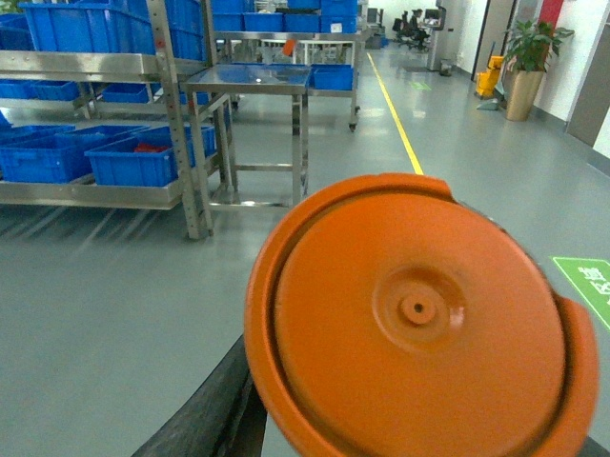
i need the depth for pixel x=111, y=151 Roughly 6.1 feet
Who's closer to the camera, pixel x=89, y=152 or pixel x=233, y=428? Pixel x=233, y=428
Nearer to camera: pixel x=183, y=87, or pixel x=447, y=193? Pixel x=447, y=193
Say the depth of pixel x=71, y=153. Roughly 5.8 feet
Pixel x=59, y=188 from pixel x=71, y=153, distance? Roughly 0.6 feet
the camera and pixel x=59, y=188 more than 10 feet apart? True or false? False
